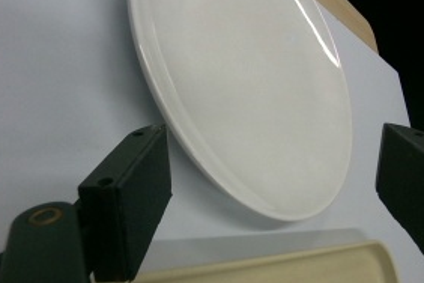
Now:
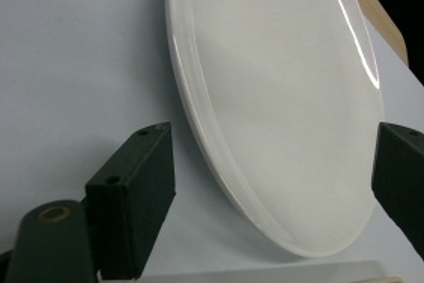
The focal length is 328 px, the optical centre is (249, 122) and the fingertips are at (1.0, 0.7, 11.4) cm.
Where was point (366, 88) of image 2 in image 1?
[329, 71]
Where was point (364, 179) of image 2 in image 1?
[335, 153]
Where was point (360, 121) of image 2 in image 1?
[326, 101]
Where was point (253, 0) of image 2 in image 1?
[209, 3]
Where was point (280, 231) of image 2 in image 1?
[262, 203]
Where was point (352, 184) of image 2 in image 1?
[323, 159]
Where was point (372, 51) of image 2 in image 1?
[330, 36]
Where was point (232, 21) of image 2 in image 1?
[192, 26]
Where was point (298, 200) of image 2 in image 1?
[274, 175]
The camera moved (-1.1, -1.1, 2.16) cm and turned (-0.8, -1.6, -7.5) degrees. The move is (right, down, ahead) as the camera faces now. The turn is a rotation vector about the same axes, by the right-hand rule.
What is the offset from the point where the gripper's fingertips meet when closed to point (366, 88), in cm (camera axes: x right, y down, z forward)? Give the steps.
Match in image 1: (329, 71)
Lens distortion: small
Corrected for the turn = (329, 71) rotated by (0.8, 1.6, 7.5) degrees = (345, 78)
Disparity in x = 345 - 366 = -21 px
Pixels from centre = 345 - 249 = 96 px
Depth = (focal length × move right - pixels from centre × move ahead) / disparity = (328 × (-1.1) - 96 × 2.16) / (-21) = (-360.8 - 207.36) / (-21) = -568.16 / (-21) = 27.1 cm
Right of the camera = (x - centre x) × depth / focal length = (366 - 249) × 27.1 / 328 = 9.7 cm
Down from the camera = (y - centre y) × depth / focal length = (88 - 122) × 27.1 / 328 = -2.8 cm
From the fingertips = (right, down, depth) - fingertips = (9.7, -2.8, 27.1) - (1.0, 0.7, 11.4) = (8.7, -3.5, 15.7) cm
Between the fingers? no
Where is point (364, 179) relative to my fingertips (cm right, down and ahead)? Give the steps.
Match in image 1: (335, 153)
Lens distortion: small
Corrected for the turn = (335, 153) rotated by (0.8, 1.6, 7.5) degrees = (340, 160)
Disparity in x = 340 - 364 = -24 px
Pixels from centre = 340 - 249 = 91 px
Depth = (focal length × move right - pixels from centre × move ahead) / disparity = (328 × (-1.1) - 91 × 2.16) / (-24) = (-360.8 - 196.56) / (-24) = -557.36 / (-24) = 23.2 cm
Right of the camera = (x - centre x) × depth / focal length = (364 - 249) × 23.2 / 328 = 8.1 cm
Down from the camera = (y - centre y) × depth / focal length = (179 - 122) × 23.2 / 328 = 4.0 cm
From the fingertips = (right, down, depth) - fingertips = (8.1, 4.0, 23.2) - (1.0, 0.7, 11.4) = (7.1, 3.3, 11.8) cm
Between the fingers? no
